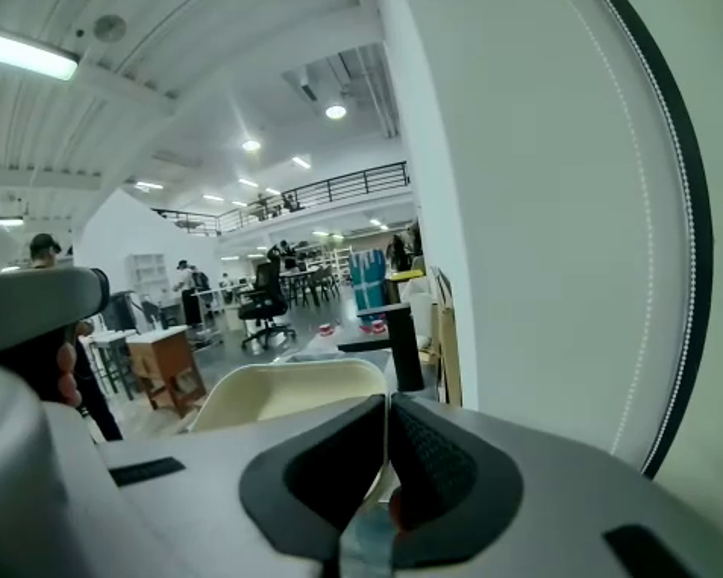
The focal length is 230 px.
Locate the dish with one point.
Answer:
[279,395]

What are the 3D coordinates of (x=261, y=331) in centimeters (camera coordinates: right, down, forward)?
(-137.8, 58.7, 303.3)

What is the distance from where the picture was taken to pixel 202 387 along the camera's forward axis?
2049mm

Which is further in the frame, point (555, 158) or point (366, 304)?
point (366, 304)

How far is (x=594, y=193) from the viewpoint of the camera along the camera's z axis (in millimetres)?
104

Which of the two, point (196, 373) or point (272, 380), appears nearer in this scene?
point (272, 380)

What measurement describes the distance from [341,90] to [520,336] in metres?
6.811

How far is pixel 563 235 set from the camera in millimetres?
118

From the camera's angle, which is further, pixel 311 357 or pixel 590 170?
pixel 311 357

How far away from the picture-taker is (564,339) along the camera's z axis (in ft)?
0.444

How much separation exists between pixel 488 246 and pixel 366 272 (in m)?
2.834

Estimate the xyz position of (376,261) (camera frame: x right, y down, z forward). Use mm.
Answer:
(197, -360, 2979)

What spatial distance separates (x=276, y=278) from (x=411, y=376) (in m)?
2.669

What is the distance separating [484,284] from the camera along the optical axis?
0.474ft

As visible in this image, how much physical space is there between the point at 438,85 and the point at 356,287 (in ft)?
9.661

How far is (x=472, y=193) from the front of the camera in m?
0.131

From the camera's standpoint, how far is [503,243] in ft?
0.432

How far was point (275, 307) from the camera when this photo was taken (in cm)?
277.3
